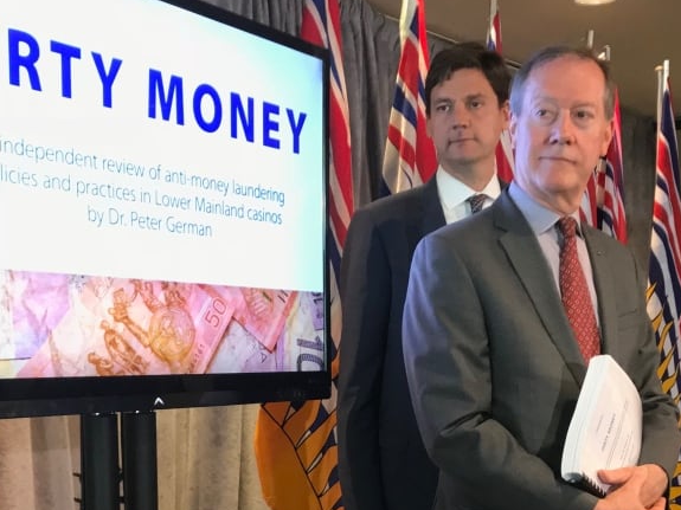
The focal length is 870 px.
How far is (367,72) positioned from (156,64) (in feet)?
7.34

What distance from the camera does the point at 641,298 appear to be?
4.51ft

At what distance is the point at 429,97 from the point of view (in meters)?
2.03

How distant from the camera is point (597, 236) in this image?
1389 mm

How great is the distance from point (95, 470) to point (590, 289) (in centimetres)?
79

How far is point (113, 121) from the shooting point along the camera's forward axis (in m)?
1.36

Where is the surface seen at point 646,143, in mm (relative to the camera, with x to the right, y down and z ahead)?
(1981, -722, 5594)

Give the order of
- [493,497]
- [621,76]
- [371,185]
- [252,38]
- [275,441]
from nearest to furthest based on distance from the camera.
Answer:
[493,497]
[252,38]
[275,441]
[371,185]
[621,76]

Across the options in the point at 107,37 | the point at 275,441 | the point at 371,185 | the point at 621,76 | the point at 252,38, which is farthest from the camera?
the point at 621,76

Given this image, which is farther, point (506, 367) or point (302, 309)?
point (302, 309)

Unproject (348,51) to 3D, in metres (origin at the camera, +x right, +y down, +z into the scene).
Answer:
(0.03, -0.82, 3.50)

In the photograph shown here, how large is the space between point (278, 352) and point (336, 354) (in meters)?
0.67

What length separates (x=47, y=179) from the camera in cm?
127

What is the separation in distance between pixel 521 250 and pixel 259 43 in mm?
705

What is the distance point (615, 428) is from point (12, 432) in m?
1.57

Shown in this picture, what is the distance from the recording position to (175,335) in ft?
4.72

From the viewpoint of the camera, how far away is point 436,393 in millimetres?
1160

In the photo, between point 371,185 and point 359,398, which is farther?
point 371,185

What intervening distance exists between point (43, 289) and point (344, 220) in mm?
1324

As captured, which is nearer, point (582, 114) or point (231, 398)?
point (582, 114)

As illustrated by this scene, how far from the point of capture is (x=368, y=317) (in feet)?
5.67

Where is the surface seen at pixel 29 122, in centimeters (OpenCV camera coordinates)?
(-45, -19, 125)

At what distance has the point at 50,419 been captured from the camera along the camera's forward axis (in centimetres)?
225
